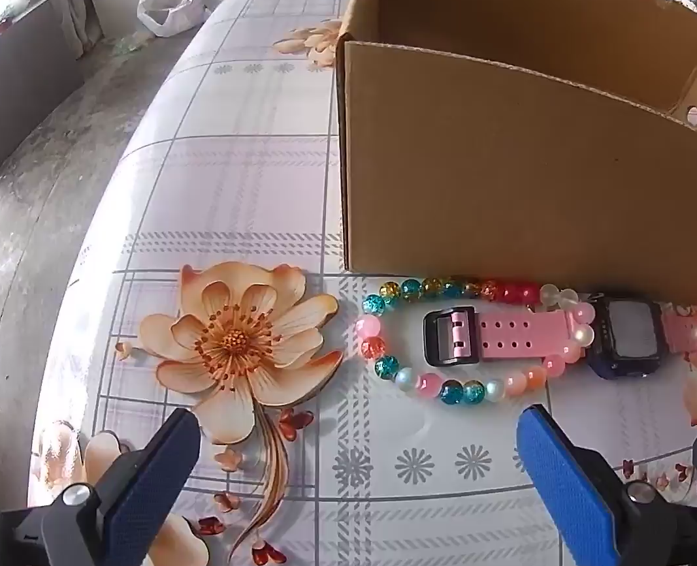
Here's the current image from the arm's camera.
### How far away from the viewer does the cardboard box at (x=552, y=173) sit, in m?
0.13 metres.

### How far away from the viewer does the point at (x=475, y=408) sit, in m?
0.16 metres.

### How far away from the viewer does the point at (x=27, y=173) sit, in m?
0.91 metres.

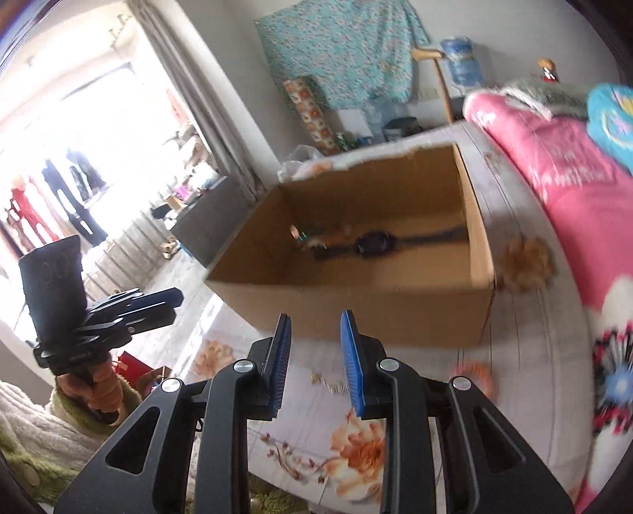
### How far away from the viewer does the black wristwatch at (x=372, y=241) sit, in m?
0.34 metres.

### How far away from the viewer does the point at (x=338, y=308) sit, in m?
0.20 metres.

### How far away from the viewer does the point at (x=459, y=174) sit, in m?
0.26 metres.

